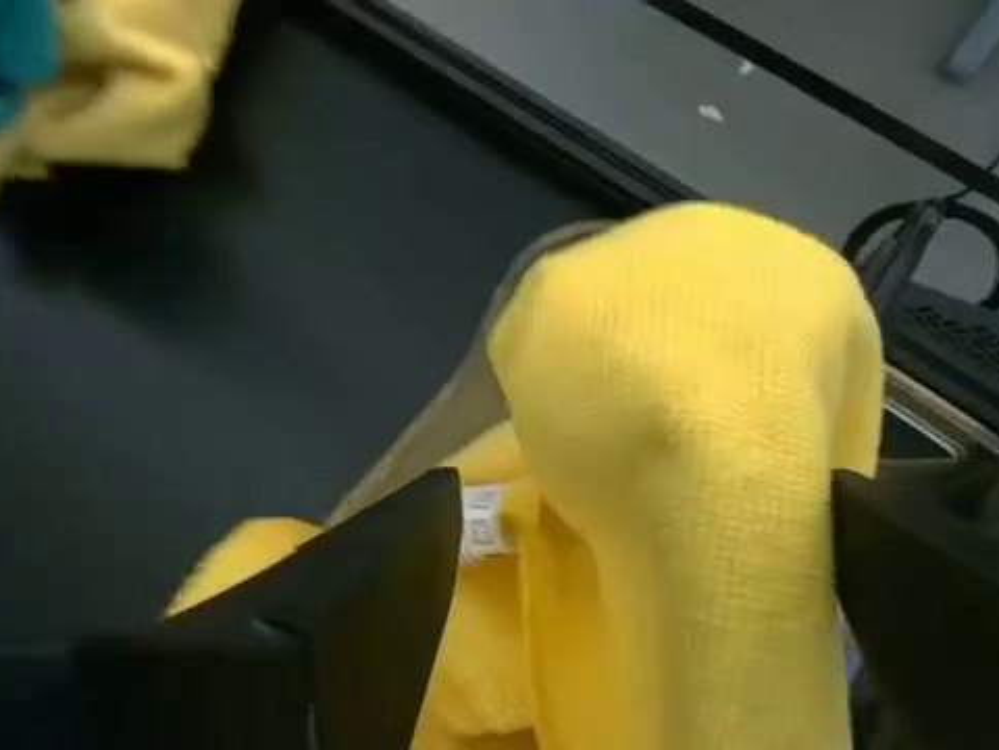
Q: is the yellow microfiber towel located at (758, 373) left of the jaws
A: No.
